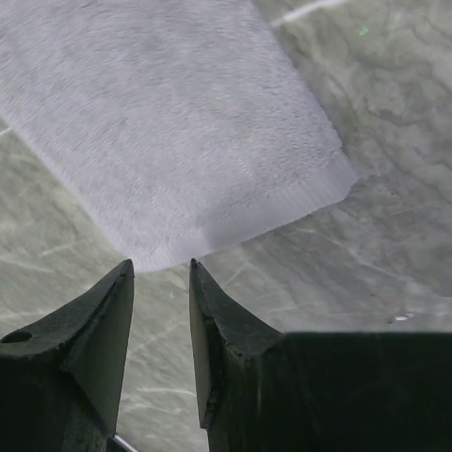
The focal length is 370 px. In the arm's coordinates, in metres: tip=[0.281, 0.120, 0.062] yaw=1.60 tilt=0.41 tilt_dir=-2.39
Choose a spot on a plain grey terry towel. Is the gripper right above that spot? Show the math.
Plain grey terry towel: at (169, 110)
Spot straight below the gripper: (191, 208)
Error right in the image ≈ -0.012 m
Error up in the image ≈ 0.049 m
Image right, in the arm's axes = (cos(yaw), sin(yaw)) = (cos(1.60), sin(1.60)) = (-0.029, 1.000)
Image up, in the arm's axes = (-sin(yaw), cos(yaw)) = (-1.000, -0.029)
Move = error right × image right + error up × image up = -0.012 × (-0.029, 1.000) + 0.049 × (-1.000, -0.029) = (-0.049, -0.013) m
Target = tip + move = (0.281, 0.120) + (-0.049, -0.013) = (0.232, 0.107) m
Distance to move = √((-0.049)² + (-0.013)²) = 0.051 m
Lined up (within 0.02 m)? 0.051 ≥ 0.02, so no
